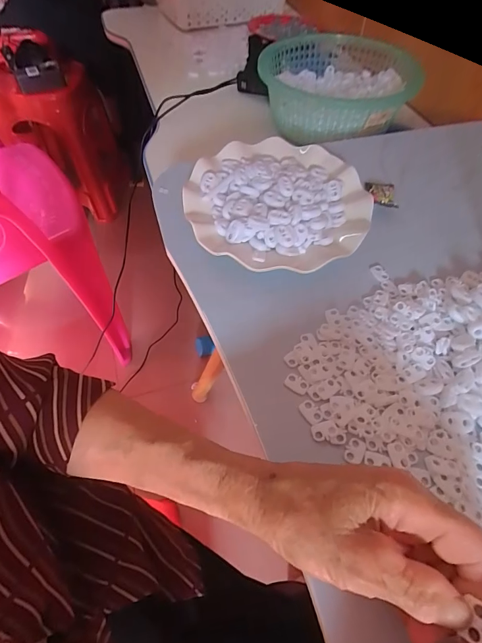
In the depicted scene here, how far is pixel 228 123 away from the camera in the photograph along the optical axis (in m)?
0.704

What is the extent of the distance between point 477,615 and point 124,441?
0.674ft

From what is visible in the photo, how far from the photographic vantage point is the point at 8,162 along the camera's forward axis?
3.186ft

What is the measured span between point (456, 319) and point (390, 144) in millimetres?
263

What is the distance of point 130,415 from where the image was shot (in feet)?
0.833

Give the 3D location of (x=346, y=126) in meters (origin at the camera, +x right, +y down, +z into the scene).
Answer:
(0.147, -0.270, 0.513)

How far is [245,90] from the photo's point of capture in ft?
2.137

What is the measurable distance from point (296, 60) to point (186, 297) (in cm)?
56.3

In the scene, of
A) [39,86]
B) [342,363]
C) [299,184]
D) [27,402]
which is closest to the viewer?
[27,402]

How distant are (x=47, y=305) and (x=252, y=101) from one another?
1.020 m

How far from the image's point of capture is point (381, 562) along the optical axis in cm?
16.4

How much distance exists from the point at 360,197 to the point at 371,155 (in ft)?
0.377

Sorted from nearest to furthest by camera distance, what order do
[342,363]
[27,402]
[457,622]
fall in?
[457,622], [27,402], [342,363]

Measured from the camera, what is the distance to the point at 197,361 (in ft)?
3.563

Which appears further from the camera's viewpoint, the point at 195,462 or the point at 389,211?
the point at 389,211

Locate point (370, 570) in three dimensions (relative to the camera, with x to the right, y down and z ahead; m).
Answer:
(0.057, 0.109, 0.161)

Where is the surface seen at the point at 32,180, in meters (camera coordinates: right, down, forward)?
(-0.538, -0.363, 0.954)

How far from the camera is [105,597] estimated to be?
11.66 inches

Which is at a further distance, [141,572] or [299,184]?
[299,184]

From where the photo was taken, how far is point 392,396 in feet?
0.897

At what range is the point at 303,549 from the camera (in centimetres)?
17.5

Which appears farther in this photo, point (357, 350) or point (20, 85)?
point (20, 85)

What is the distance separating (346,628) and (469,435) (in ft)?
0.490
